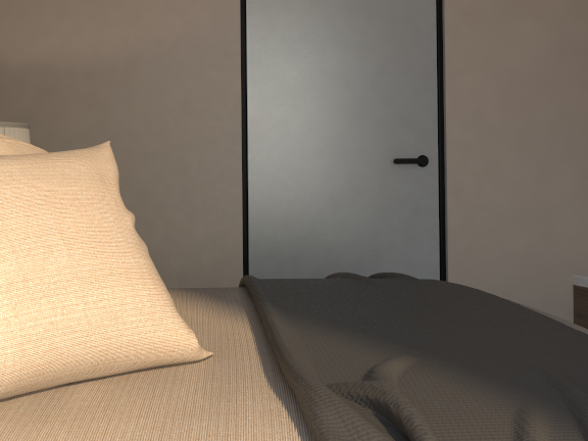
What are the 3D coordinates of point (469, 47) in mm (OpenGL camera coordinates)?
(864, 852, -4337)

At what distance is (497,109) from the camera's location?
437cm

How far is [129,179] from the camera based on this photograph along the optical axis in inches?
167

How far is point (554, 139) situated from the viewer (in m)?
4.40

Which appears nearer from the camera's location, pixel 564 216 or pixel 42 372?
pixel 42 372

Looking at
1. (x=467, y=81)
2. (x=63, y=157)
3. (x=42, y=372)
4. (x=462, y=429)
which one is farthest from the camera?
(x=467, y=81)

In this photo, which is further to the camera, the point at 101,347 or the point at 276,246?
the point at 276,246

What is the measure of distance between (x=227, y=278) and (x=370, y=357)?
2.89 meters

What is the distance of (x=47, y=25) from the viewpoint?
4.16 meters

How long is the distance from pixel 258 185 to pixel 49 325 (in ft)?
10.1

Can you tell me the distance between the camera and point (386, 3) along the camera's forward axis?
14.3 feet

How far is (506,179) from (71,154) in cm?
319

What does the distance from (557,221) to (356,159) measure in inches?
41.6

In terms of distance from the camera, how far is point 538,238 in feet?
14.5

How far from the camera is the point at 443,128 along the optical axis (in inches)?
173

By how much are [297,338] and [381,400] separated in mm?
441

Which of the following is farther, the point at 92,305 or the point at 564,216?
the point at 564,216

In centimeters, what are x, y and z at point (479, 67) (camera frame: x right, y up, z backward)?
(92, 75, -435)

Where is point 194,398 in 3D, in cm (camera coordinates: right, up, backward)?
(-14, -25, -130)

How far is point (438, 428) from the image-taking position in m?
1.14

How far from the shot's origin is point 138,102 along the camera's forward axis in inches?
166

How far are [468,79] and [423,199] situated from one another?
25.0 inches

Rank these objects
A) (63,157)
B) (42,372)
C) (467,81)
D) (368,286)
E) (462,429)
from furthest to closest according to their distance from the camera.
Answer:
(467,81), (368,286), (63,157), (42,372), (462,429)
